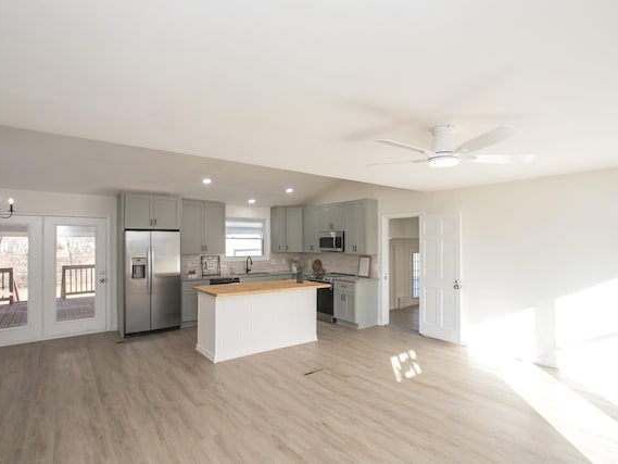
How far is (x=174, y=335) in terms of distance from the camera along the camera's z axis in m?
5.84

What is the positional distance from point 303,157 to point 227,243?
4.45m

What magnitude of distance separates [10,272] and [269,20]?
19.9ft

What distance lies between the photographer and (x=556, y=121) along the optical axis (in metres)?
2.37

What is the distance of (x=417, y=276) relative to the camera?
8398mm

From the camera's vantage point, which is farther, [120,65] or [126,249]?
[126,249]

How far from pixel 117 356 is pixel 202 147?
11.0 ft

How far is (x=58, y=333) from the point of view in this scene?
5.72 meters

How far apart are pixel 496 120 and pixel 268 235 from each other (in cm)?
612

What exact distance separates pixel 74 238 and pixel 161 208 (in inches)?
56.7

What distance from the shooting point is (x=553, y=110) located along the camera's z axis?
2.18 m

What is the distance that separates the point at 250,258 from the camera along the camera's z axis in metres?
7.62

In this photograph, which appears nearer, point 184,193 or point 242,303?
point 242,303

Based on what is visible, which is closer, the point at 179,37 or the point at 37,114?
the point at 179,37

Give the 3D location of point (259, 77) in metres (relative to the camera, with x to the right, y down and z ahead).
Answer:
(-0.26, -0.80, 1.81)

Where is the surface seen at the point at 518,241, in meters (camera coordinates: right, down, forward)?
(2.79, 0.13, 4.50)

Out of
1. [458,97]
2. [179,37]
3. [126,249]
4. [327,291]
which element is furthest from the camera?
[327,291]

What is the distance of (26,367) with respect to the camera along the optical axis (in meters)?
4.43

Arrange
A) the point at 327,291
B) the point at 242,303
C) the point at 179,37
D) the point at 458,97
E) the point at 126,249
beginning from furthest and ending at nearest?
the point at 327,291
the point at 126,249
the point at 242,303
the point at 458,97
the point at 179,37

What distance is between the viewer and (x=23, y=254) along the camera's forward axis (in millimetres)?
5466

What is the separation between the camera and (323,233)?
716cm

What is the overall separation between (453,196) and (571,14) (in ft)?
13.7

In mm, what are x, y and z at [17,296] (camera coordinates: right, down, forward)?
(-4383, 967, 5417)
